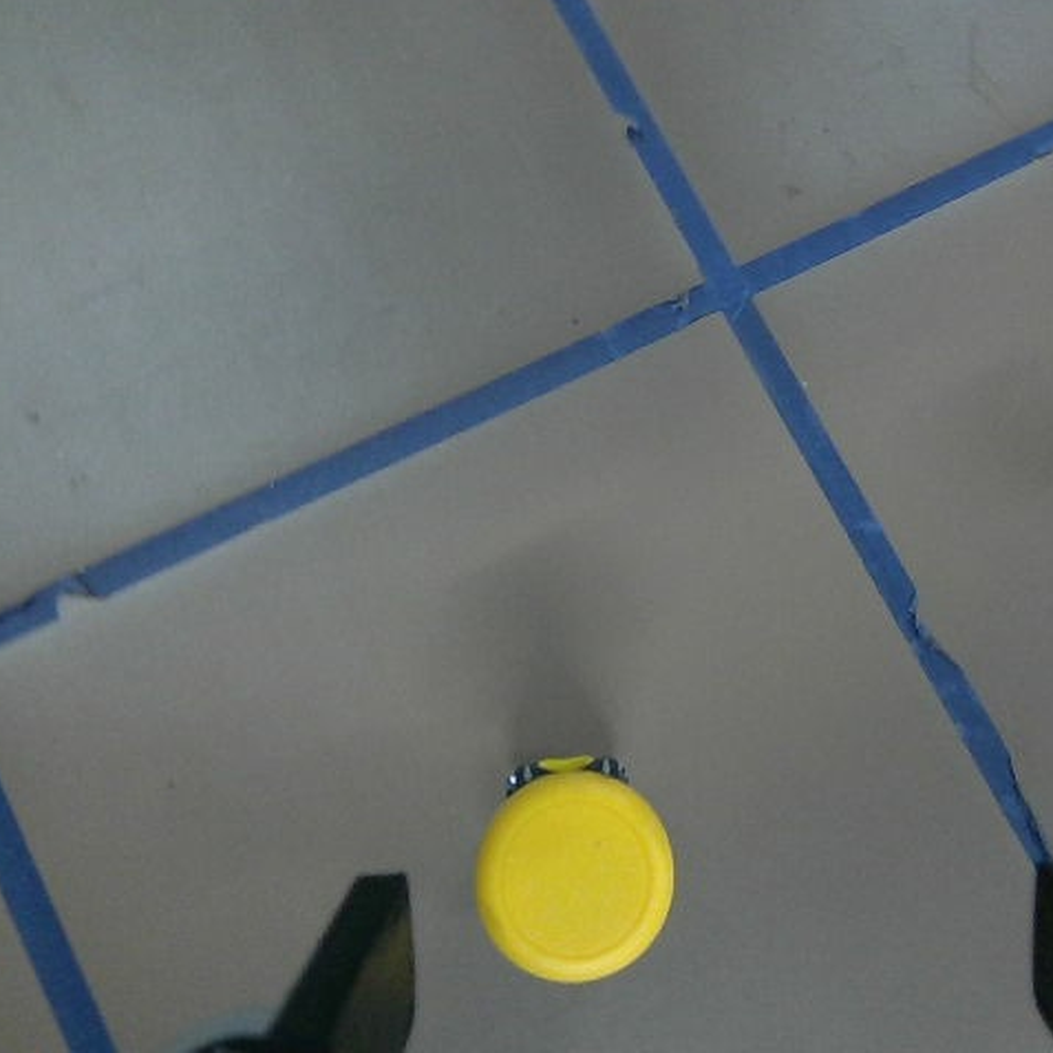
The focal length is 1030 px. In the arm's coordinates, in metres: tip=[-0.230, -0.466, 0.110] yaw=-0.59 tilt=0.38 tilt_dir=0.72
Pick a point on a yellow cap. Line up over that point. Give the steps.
Yellow cap: pixel (575, 855)
Where the gripper would land: (680, 873)
Gap right in the picture ~ -0.021 m
Gap up in the picture ~ 0.004 m
Picture right, in the arm's axes = (cos(yaw), sin(yaw)) = (cos(-0.59), sin(-0.59)) = (0.831, -0.556)
Picture up, in the arm's axes = (-sin(yaw), cos(yaw)) = (0.556, 0.831)
Move = gap right * picture right + gap up * picture up = -0.021 * (0.831, -0.556) + 0.004 * (0.556, 0.831) = (-0.015, 0.015) m
New position = tip + move = (-0.230, -0.466) + (-0.015, 0.015) = (-0.245, -0.451) m
Length of the move = sqrt((-0.015)**2 + 0.015**2) = 0.021 m
Already lined up (within 0.02 m)? 0.021 >= 0.02, so no
